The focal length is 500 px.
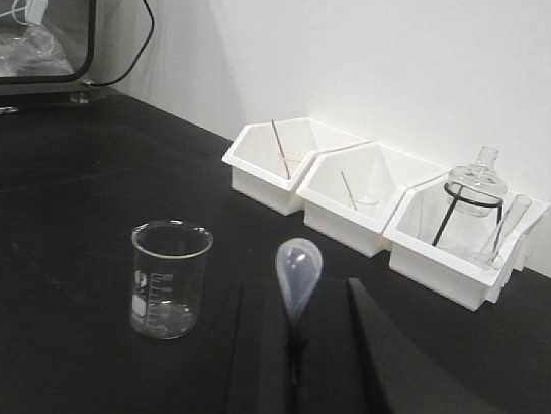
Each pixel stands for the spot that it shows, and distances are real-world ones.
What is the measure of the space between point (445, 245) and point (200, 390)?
65.9 centimetres

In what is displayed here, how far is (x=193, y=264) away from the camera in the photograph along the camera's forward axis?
1.589 feet

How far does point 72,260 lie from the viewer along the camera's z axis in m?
0.61

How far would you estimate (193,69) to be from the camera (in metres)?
1.19

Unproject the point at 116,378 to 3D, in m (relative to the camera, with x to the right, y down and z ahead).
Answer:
(-0.141, 0.152, 0.460)

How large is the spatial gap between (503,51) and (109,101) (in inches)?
36.67

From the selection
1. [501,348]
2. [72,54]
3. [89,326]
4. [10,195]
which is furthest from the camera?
[72,54]

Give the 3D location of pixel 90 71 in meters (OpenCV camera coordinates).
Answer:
(-0.444, -0.327, 1.209)

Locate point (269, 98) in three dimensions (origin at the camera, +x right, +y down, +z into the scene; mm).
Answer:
(-13, -233, 1065)

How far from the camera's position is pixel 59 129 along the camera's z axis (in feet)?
3.37

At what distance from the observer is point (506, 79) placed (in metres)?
0.76

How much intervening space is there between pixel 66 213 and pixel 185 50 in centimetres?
61.8

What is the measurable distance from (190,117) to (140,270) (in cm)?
80.0

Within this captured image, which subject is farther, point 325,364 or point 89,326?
point 89,326

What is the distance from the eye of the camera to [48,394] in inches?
17.07

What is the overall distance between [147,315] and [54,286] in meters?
0.14

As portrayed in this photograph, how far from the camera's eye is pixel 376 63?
0.89 m

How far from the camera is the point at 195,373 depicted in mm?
90

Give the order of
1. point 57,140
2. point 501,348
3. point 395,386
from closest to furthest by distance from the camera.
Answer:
point 395,386, point 501,348, point 57,140

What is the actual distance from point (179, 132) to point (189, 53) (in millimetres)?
202

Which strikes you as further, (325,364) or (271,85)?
(271,85)

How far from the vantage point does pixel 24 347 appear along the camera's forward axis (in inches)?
18.78

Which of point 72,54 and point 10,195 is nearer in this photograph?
point 10,195
